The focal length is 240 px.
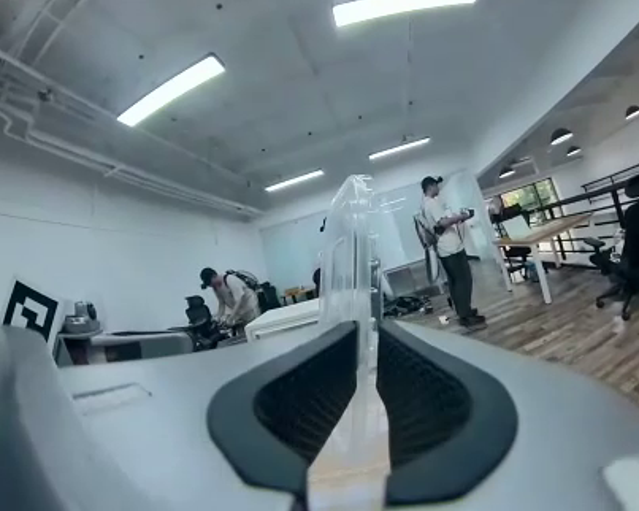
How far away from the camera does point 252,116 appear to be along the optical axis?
353.8cm

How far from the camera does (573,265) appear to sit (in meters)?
2.13

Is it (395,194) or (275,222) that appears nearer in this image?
(395,194)

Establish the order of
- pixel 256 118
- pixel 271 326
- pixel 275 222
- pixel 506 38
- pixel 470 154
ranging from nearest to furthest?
pixel 271 326, pixel 506 38, pixel 256 118, pixel 470 154, pixel 275 222

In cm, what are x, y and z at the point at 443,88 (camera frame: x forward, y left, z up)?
(330.6, -218.4, 302.8)

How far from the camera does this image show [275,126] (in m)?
3.94

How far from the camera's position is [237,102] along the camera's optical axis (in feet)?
10.27

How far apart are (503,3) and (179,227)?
6.01 m

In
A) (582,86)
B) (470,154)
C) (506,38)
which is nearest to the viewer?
(582,86)

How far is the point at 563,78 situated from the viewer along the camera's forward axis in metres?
1.25

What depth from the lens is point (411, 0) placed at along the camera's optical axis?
3.416 feet

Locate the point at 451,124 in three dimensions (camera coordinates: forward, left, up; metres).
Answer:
(4.426, -2.978, 2.970)

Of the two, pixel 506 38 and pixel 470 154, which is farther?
pixel 470 154

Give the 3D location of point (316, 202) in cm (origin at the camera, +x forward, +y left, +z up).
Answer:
(557.1, 9.5, 123.0)

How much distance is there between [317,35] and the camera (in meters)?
2.12

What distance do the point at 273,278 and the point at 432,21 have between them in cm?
581.6

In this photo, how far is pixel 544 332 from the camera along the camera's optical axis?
4.826 feet

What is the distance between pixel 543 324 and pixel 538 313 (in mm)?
271

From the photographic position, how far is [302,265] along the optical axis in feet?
18.60

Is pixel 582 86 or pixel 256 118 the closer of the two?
pixel 582 86

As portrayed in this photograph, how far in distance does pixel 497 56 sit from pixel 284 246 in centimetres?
563.8

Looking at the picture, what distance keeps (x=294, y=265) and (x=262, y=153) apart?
2.61 meters

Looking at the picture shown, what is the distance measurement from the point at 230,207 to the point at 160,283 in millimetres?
2170
